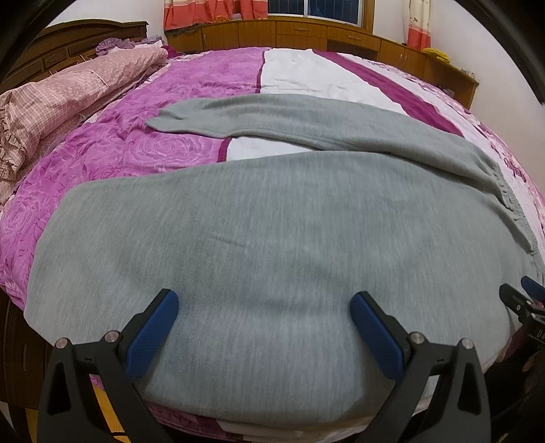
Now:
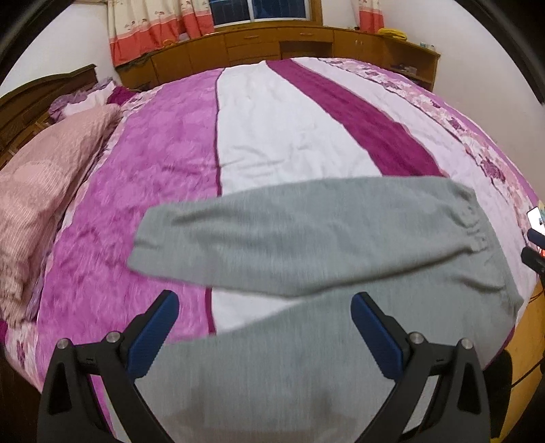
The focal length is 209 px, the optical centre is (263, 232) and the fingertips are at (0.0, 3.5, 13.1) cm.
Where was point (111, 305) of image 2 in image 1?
[108, 155]
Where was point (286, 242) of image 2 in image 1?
[322, 118]
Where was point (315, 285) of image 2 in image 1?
[350, 140]
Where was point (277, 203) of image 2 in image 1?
[315, 101]
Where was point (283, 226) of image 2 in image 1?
[320, 110]
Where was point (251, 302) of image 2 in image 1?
[276, 145]
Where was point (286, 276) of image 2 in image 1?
[321, 131]
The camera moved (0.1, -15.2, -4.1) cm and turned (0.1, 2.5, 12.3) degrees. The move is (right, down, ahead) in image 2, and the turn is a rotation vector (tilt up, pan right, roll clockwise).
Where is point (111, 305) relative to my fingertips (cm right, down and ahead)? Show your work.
Same point in image 1: (108, 155)
Lens distortion: too large to triangulate
Estimated depth ≈ 22.1 cm
Right of the camera ≈ -21.0 cm
Down from the camera ≈ 10.2 cm
From the fingertips = (right, down, depth) − fingertips = (-21.0, 10.2, 22.1) − (0.0, 3.5, 13.1) = (-21.0, 6.7, 9.0) cm
Between the fingers? no
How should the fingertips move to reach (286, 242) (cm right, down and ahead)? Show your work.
Same point in image 1: (322, 118)
Lens distortion: too large to triangulate
Estimated depth ≈ 24.8 cm
Right of the camera = (x − centre x) × depth ÷ focal length = (286 − 263) × 24.8 ÷ 209 = 2.7 cm
Down from the camera = (y − centre y) × depth ÷ focal length = (242 − 232) × 24.8 ÷ 209 = 1.2 cm
From the fingertips = (right, down, depth) − fingertips = (2.7, 1.2, 24.8) − (0.0, 3.5, 13.1) = (2.7, -2.3, 11.7) cm
Between the fingers? no
